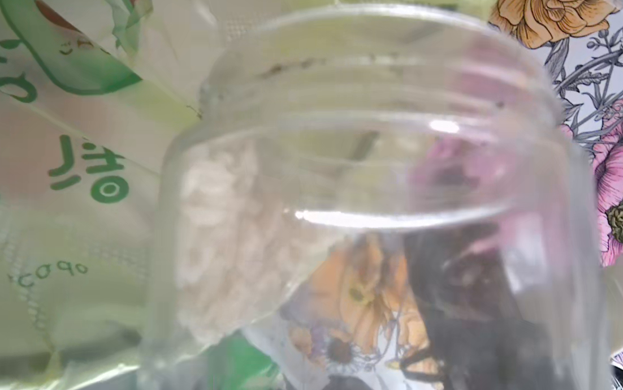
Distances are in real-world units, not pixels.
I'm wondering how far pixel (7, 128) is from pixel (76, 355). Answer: 8.6 centimeters
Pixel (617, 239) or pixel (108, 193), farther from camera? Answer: pixel (617, 239)
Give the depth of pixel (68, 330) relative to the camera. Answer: 12.2 centimeters
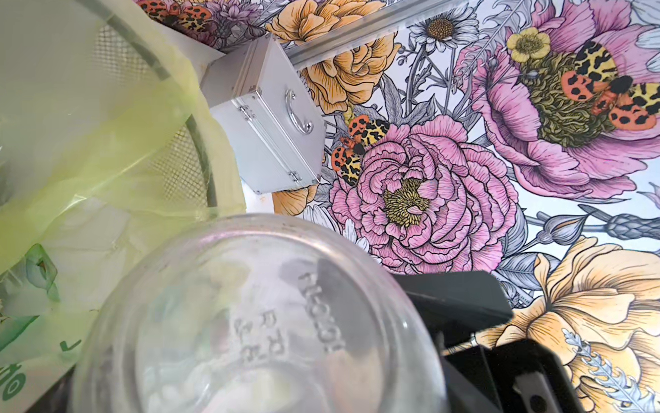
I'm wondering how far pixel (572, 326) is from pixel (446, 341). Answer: 65.0 centimeters
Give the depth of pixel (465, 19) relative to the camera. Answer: 71.4 centimeters
